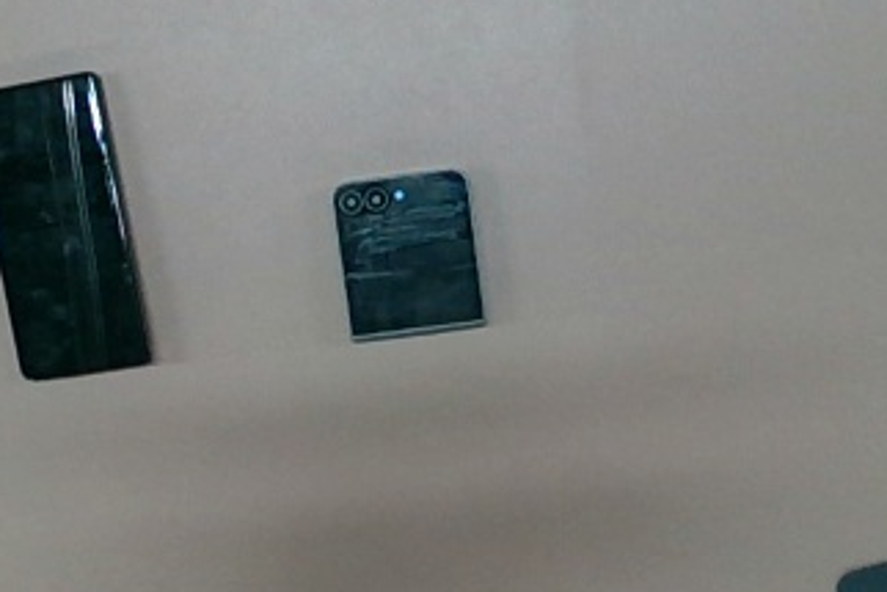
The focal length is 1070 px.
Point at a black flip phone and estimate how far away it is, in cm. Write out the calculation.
Position in the image: (42, 133)
Opposite edges: (32, 85), (88, 374)
Span in the image = √((88 - 32)² + (374 - 85)²) = 294 px
Physical span ≈ 15.7 cm
Distance from the camera = focal length · physical span / span in the image = 1070 · 15.7 / 294 = 57.1 cm
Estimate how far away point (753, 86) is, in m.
0.55
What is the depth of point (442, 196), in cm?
55.6
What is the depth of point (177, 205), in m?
0.57
